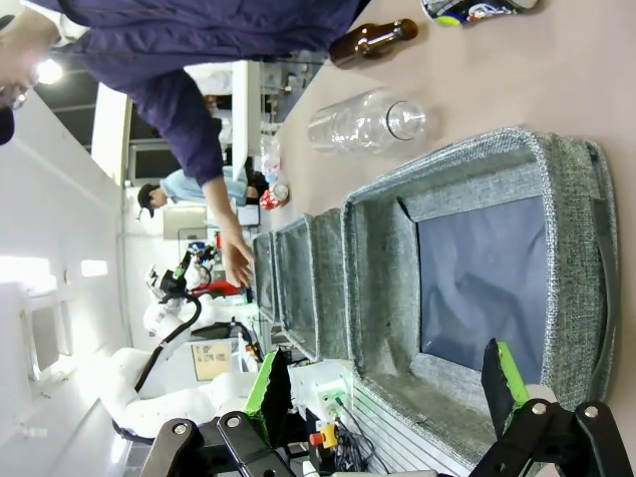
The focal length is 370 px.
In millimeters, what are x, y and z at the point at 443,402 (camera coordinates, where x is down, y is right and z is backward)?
(163, 127, -327)

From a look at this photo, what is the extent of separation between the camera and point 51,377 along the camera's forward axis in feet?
7.795

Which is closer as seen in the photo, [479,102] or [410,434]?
[479,102]

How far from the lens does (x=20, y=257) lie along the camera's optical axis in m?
2.204

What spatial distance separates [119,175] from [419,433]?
593.6 cm

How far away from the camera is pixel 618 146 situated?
0.174 metres

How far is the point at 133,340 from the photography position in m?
5.152

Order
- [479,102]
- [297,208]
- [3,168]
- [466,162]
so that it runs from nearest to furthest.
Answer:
1. [466,162]
2. [479,102]
3. [297,208]
4. [3,168]

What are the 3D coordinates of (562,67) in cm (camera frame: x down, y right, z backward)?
(-12.7, 18.0, -20.6)

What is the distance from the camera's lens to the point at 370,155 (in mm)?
510

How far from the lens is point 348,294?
1.362 feet

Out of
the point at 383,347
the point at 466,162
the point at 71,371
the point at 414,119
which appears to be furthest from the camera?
the point at 71,371

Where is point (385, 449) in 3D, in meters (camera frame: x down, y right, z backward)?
(0.506, 0.165, -0.771)

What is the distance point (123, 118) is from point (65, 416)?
451.9 cm

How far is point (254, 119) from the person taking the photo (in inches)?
75.91

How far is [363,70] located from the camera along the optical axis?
1.672ft

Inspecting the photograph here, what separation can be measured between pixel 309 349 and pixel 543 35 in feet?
1.755

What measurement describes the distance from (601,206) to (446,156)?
11.2 centimetres

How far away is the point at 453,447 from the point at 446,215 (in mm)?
220

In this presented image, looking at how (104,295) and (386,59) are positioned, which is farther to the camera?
(104,295)

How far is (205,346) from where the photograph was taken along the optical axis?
3.005m

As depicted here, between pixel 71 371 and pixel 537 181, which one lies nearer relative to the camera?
pixel 537 181

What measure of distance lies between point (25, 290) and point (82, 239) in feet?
5.302
